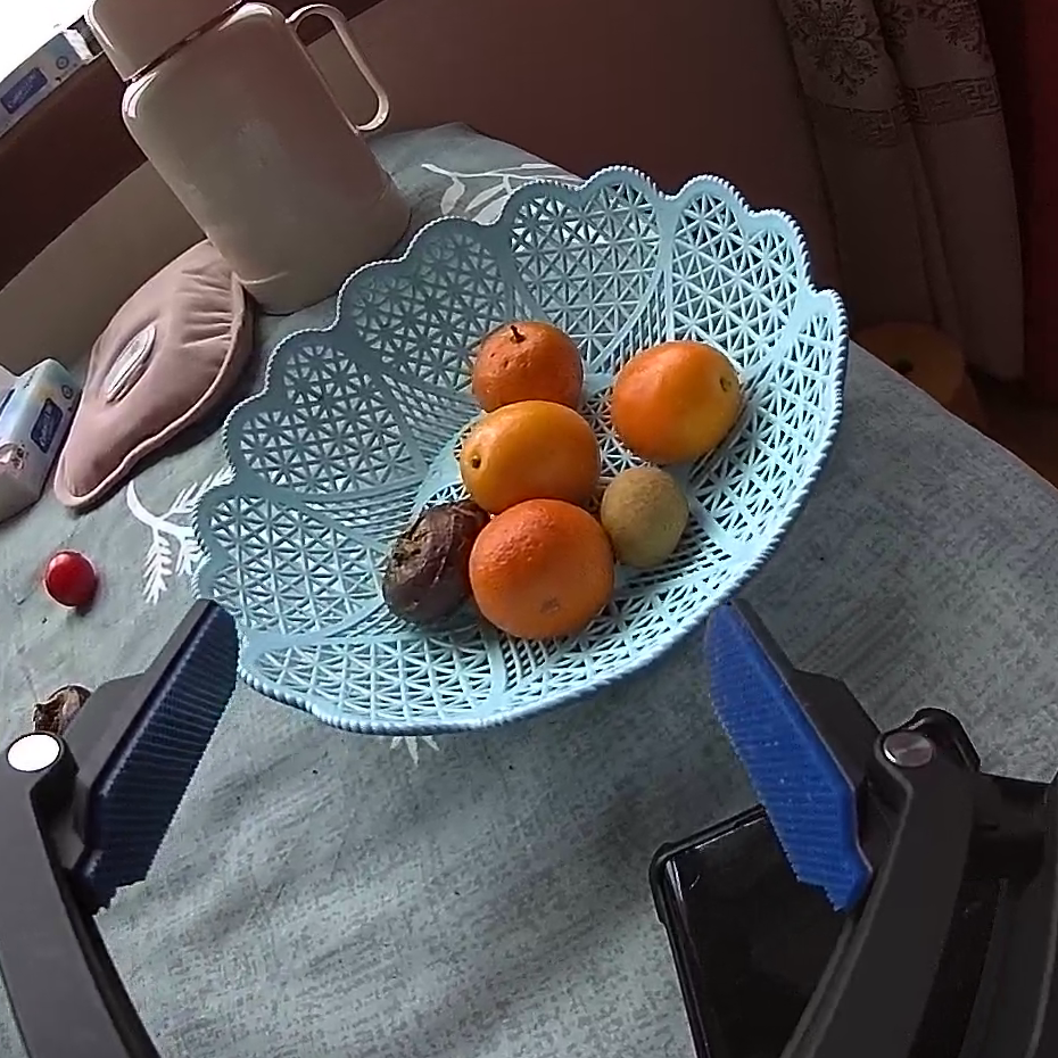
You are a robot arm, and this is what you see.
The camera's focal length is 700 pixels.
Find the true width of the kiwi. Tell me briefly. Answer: The kiwi measures 2.5 centimetres across.
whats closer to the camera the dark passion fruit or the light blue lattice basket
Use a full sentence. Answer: Of the dark passion fruit and the light blue lattice basket, the one in front from the camera's view is the dark passion fruit.
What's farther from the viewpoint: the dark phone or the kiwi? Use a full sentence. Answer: Comparing how far the dark phone and the kiwi are from the camera, the farther is the kiwi.
